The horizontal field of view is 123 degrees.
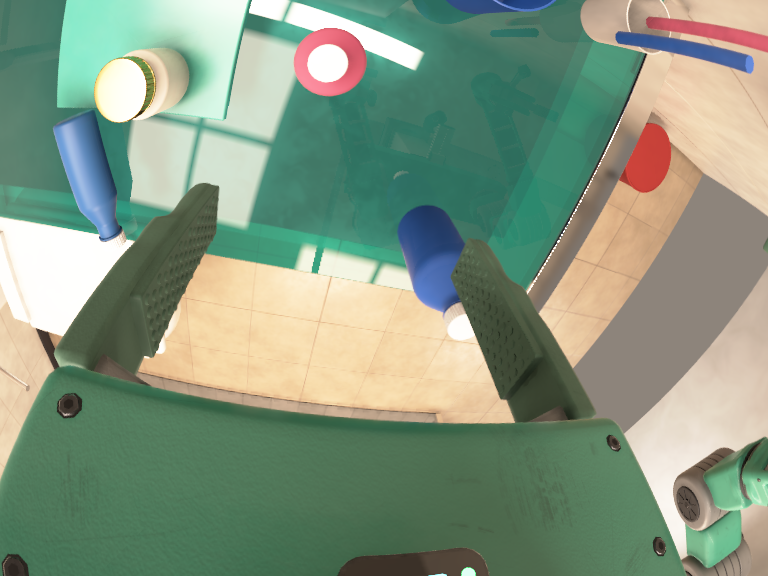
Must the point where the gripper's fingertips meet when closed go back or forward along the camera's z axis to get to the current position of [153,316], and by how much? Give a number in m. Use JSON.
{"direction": "back", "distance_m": 0.065}

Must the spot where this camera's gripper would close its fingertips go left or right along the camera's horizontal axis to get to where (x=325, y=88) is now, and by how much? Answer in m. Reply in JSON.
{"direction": "left", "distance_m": 0.030}

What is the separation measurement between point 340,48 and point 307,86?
0.196ft

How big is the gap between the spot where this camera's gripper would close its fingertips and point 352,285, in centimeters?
148.5

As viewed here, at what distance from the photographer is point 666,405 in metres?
2.990

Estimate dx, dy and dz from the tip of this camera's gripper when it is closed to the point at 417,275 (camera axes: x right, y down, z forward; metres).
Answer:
(0.049, 0.010, 0.200)

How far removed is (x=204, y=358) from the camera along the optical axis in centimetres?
181.8

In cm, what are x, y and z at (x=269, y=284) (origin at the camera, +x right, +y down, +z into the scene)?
(-52.1, -1.6, 156.7)

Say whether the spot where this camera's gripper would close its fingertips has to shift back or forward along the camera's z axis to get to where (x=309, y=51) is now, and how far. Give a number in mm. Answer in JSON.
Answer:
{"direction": "forward", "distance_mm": 80}

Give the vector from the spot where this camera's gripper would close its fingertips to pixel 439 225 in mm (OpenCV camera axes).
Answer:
(76, -45, 234)

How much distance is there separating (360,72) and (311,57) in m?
0.057

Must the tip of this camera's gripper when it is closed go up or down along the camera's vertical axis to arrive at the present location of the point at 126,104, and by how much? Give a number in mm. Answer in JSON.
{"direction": "up", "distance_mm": 135}

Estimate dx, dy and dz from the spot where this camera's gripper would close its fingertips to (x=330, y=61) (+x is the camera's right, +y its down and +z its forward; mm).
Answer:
(-20, -131, 63)

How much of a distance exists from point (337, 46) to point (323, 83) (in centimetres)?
4.4

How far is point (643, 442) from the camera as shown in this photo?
3148 millimetres

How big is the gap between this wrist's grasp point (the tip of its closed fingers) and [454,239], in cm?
23.3

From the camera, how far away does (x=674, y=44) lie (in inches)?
6.51

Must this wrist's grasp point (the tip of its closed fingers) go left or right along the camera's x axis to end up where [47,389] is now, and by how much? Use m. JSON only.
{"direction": "left", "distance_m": 0.031}

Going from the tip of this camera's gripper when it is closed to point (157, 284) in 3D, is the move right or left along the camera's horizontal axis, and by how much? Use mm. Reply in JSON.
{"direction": "left", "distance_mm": 42}

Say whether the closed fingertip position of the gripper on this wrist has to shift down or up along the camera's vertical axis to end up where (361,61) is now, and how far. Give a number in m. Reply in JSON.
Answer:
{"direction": "up", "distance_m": 0.156}
